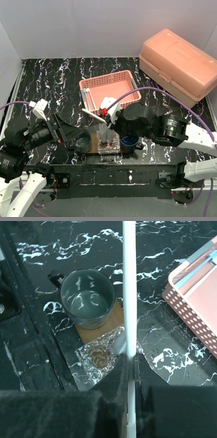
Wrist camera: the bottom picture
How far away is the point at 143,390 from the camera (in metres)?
0.073

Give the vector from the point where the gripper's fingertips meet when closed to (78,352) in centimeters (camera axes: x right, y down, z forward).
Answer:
(-5.8, 1.7, 16.6)

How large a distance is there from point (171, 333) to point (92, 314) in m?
0.183

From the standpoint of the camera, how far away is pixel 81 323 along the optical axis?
345 mm

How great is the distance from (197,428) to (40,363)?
1.378 feet

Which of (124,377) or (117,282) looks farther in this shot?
(117,282)

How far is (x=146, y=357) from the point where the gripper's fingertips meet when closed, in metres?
0.286

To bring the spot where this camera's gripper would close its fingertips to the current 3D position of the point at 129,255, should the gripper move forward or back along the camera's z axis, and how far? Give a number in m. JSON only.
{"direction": "back", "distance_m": 0.029}

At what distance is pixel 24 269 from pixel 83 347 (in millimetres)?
255

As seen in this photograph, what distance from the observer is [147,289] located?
17.89 inches

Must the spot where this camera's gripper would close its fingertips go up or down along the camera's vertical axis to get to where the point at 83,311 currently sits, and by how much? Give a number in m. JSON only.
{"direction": "up", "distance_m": 0.056}

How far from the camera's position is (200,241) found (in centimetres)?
48.7

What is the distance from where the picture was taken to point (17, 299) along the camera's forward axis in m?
0.440

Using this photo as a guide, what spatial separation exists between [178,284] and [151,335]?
139mm

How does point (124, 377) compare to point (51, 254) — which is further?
point (51, 254)

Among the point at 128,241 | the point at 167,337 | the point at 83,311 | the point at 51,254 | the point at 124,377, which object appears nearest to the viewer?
the point at 124,377

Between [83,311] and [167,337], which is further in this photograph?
[167,337]

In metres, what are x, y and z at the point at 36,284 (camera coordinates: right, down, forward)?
(-0.154, -0.097, 0.447)

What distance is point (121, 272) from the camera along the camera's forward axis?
471 millimetres

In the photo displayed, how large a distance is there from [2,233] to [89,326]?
30.5cm

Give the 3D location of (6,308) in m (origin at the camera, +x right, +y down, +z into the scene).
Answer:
(-0.207, -0.044, 0.431)

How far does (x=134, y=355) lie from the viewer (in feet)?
0.426

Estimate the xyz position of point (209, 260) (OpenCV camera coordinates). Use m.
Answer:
(0.253, -0.172, 0.462)

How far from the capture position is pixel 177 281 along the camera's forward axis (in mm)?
447

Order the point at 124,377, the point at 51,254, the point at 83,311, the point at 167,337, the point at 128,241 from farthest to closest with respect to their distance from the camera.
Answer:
the point at 51,254 > the point at 167,337 > the point at 83,311 > the point at 128,241 > the point at 124,377

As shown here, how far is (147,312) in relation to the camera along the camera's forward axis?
443 mm

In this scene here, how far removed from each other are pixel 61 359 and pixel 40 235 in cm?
28.5
